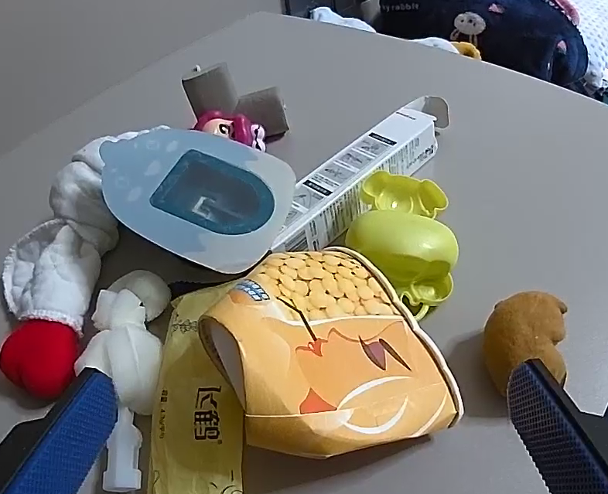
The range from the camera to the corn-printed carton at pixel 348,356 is 16.3 centimetres.
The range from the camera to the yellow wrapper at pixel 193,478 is 16.0 centimetres.
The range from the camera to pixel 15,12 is 33.2 centimetres.
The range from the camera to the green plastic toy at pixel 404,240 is 21.6 centimetres.
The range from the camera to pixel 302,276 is 18.2 centimetres.
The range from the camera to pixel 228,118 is 29.3 centimetres.
